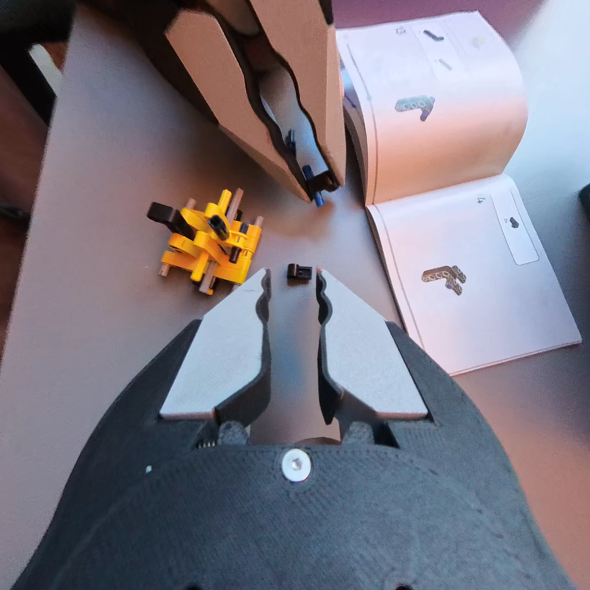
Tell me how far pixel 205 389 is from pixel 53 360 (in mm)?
152

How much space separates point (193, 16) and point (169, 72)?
2.5 centimetres

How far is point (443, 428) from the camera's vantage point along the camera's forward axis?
0.198 feet

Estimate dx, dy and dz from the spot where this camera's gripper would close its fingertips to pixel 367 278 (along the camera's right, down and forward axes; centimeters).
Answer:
(4.8, 0.3, 1.1)

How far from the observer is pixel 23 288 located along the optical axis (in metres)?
0.163

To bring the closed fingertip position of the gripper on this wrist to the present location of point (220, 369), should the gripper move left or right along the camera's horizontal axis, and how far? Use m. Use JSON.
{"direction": "left", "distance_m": 0.022}

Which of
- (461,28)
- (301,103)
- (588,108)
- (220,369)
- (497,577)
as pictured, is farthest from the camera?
(588,108)

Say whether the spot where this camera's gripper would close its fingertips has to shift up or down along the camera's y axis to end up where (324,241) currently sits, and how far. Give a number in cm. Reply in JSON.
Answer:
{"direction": "up", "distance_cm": 2.2}

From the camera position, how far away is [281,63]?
0.396 ft

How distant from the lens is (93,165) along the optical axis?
18.1cm

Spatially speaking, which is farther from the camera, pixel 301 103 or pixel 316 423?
pixel 316 423

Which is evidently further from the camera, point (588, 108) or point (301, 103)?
point (588, 108)

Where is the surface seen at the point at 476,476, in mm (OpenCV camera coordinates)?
(38, 38, 52)

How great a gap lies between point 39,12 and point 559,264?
1.797ft

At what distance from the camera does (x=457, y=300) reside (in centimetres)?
15.8

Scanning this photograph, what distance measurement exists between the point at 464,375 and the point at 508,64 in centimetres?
19.0

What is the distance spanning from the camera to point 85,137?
186 millimetres

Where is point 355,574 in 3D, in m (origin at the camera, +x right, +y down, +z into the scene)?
(0.009, 0.042, 0.037)

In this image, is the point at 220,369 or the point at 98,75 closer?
the point at 220,369

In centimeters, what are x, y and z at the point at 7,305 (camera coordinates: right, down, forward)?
(-24.2, 0.9, 20.8)

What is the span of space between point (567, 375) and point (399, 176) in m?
0.159

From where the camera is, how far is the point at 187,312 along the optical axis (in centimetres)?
16.0

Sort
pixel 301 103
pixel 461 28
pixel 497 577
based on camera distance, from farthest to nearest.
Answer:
1. pixel 461 28
2. pixel 301 103
3. pixel 497 577

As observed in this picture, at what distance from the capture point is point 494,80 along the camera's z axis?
0.147 metres

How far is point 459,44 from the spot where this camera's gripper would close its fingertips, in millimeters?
176

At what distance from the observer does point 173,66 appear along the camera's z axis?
121mm

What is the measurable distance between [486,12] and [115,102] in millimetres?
311
